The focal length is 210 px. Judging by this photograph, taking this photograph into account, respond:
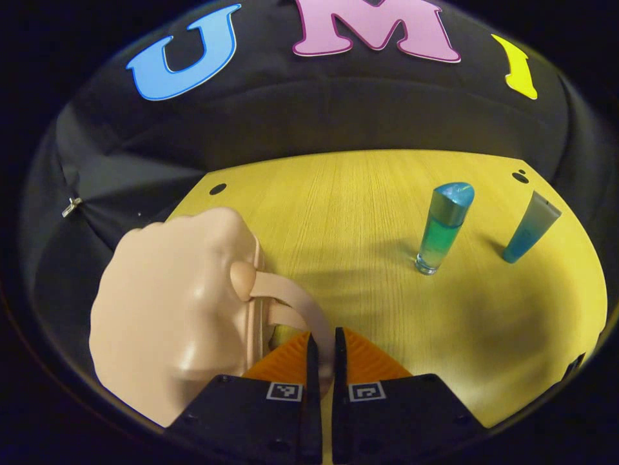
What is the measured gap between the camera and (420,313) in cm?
20.6

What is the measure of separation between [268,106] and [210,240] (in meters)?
0.400

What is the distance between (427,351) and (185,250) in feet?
0.874

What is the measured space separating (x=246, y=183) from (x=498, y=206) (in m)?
0.576

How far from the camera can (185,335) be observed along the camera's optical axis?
99mm

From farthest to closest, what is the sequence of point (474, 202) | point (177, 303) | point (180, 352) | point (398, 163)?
point (398, 163), point (474, 202), point (177, 303), point (180, 352)

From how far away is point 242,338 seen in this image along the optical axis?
127 mm

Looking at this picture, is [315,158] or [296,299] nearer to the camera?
[296,299]

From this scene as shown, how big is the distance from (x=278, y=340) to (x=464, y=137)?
24.84 inches

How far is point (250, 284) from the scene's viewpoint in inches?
5.79

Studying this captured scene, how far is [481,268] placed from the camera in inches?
8.50

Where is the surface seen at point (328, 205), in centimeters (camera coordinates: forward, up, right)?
(38.3, 5.8, 3.4)

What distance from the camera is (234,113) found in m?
0.397

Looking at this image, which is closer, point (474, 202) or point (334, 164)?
point (474, 202)

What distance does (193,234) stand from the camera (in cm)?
16.0

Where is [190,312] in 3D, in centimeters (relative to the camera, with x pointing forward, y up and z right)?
(11.0, -5.7, -7.9)

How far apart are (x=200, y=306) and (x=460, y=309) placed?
0.272 meters

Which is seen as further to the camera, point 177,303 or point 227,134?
point 227,134

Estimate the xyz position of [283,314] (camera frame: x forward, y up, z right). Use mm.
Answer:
(172, -82, -25)

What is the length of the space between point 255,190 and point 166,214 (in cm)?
45.6

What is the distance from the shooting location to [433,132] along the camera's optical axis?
1.289 feet

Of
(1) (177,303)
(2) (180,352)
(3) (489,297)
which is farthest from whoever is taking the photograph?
(3) (489,297)

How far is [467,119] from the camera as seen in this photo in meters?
0.324
